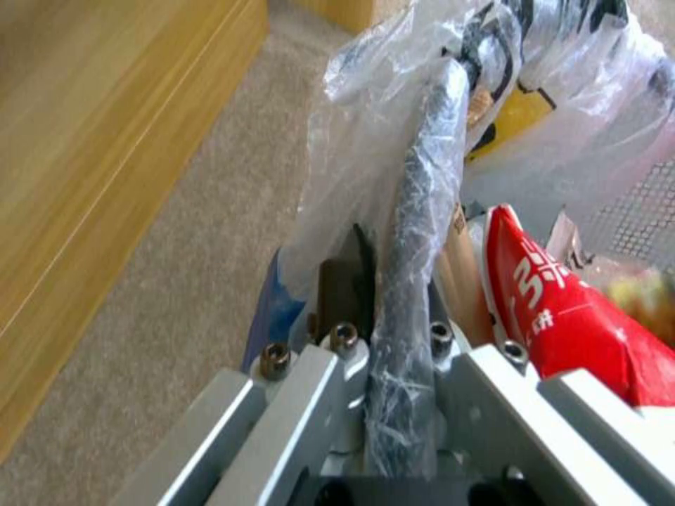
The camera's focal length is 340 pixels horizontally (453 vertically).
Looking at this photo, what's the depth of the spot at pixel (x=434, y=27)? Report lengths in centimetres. Looks like 11.9 centimetres.
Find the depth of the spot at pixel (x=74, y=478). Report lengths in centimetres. Depth: 32.8 centimetres.
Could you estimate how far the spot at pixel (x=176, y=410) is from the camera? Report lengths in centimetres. About 36.0 centimetres from the camera.
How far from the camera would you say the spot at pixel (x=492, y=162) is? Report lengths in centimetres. I'd say 16.7 centimetres.
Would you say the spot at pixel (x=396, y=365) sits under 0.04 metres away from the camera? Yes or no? No
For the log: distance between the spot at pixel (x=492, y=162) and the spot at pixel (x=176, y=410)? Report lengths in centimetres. It's about 34.8 centimetres.
